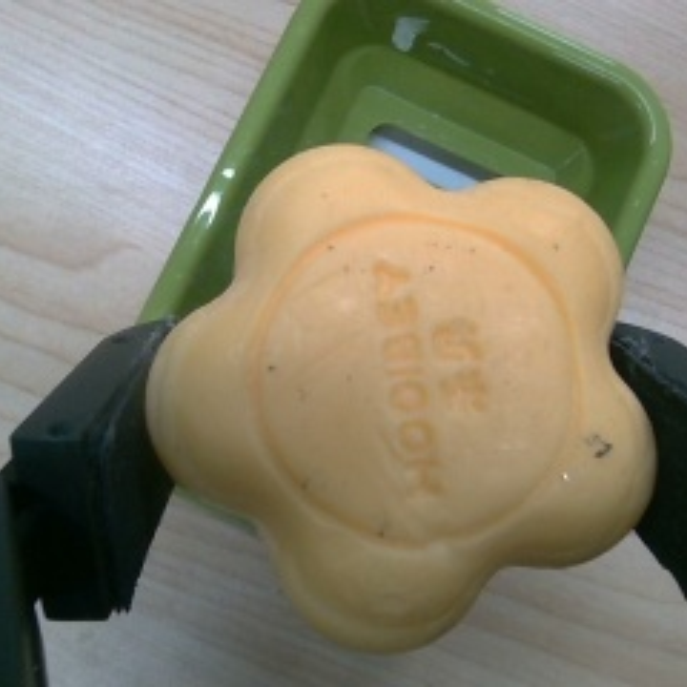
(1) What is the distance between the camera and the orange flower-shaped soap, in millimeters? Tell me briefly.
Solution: Estimated at 65 mm.
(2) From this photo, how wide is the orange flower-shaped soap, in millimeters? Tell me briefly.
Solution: roughly 57 mm
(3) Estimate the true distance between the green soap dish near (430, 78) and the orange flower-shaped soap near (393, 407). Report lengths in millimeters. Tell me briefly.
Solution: Straight line: 121 mm.
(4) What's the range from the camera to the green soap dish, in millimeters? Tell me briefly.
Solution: 159 mm, roughly.
